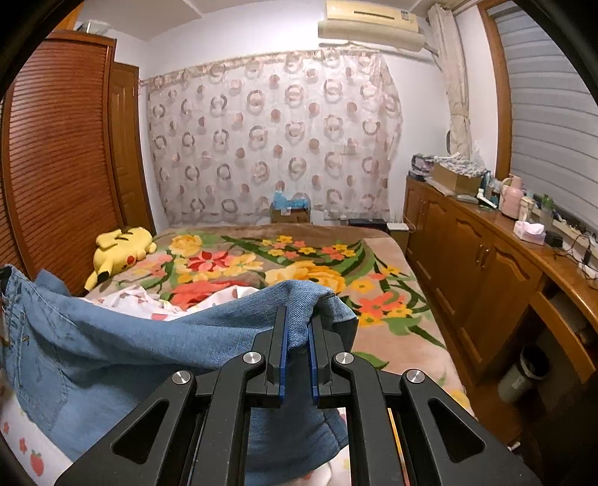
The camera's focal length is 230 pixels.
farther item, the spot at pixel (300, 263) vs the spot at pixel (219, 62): spot at pixel (219, 62)
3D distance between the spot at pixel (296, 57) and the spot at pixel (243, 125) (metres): 0.75
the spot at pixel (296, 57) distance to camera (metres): 1.38
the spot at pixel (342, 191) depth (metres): 1.87
